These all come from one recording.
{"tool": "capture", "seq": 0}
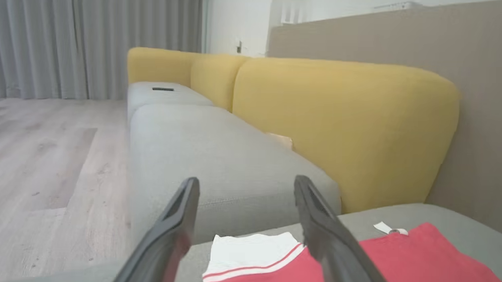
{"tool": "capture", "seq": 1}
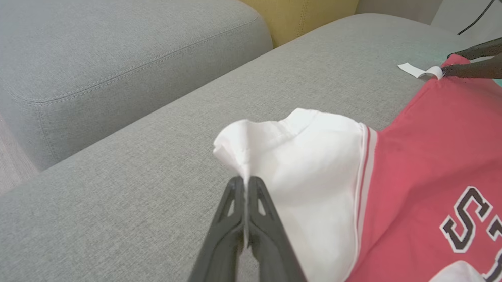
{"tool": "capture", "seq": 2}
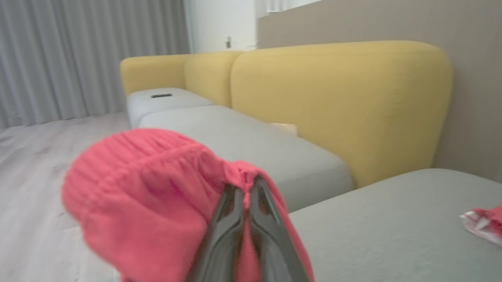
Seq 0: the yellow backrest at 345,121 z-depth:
30.6 inches
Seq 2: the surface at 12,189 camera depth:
52.2 inches
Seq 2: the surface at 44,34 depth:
108.4 inches
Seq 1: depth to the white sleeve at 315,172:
5.6 inches
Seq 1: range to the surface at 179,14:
20.5 inches
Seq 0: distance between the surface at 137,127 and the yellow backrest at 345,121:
32.9 inches
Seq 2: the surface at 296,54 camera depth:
42.2 inches
